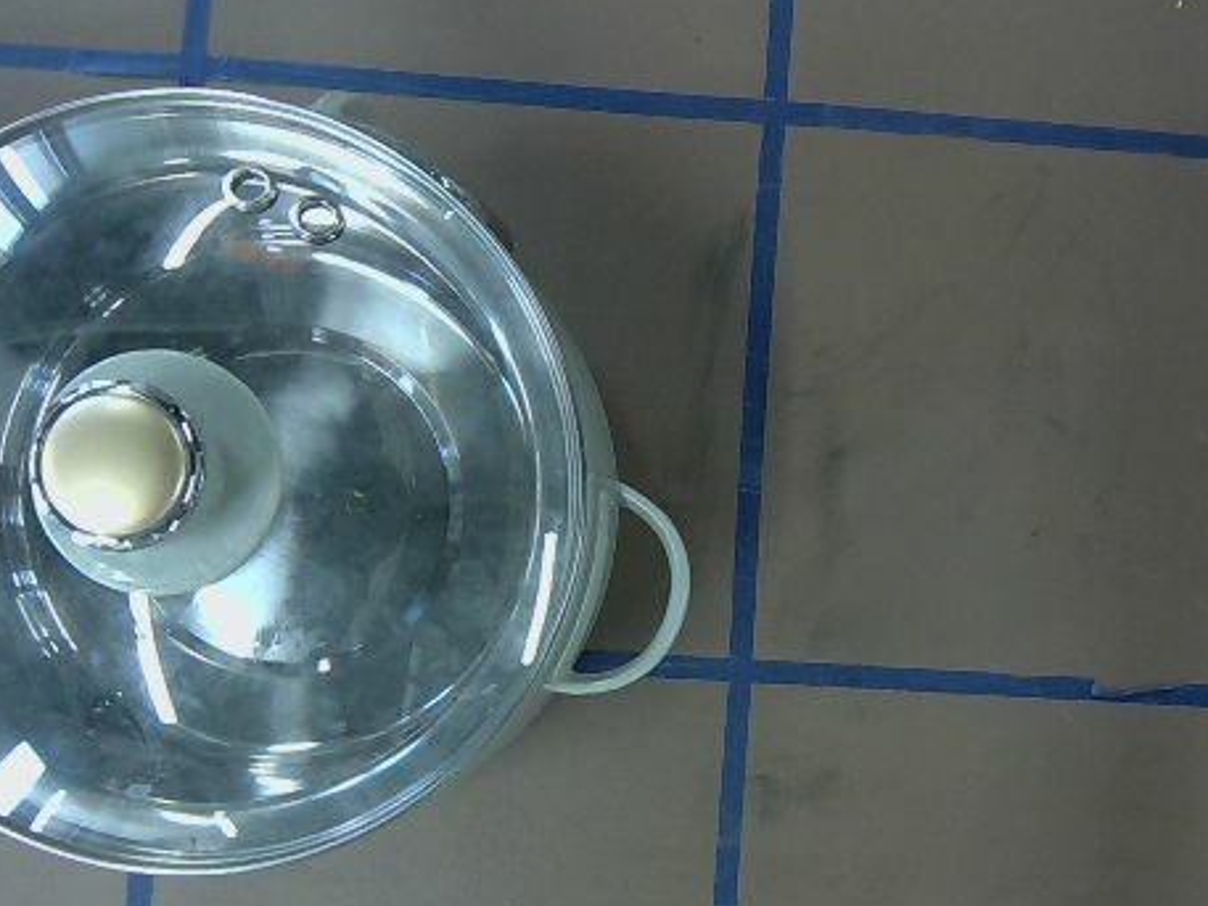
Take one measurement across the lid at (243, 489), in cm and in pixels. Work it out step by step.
Real size ≈ 24.2 cm
Edge pixels: (243, 96), (243, 865)
Size in pixels = 865 - 96 = 769 px
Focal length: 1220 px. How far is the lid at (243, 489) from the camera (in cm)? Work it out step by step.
Depth = focal length × real size / size in pixels = 1220 × 24.2 / 769 = 38.4 cm
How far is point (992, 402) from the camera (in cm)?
52.6
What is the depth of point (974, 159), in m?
0.524
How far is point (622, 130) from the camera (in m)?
0.515
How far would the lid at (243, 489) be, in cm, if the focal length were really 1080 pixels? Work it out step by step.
Depth = focal length × real size / size in pixels = 1080 × 24.2 / 769 = 34.0 cm
